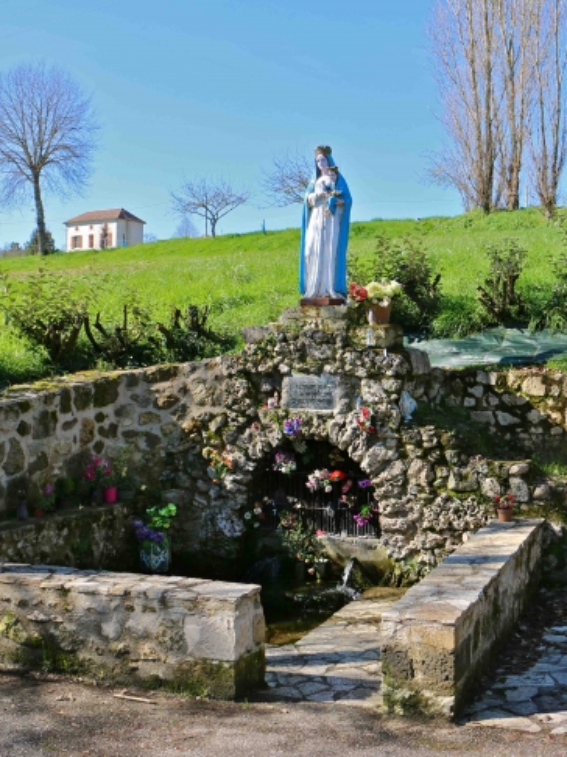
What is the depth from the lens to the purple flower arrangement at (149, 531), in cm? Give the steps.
Opposite edges: (132, 522), (166, 538)
Real size parallel to the image plane ≈ 36.3 cm
Size in the image = √((166 − 132)² + (538 − 522)²) = 38 px
Focal length ≈ 910 px
Distance = focal length × real size / size in the image = 910 × 36.3 / 38 = 869.3 cm
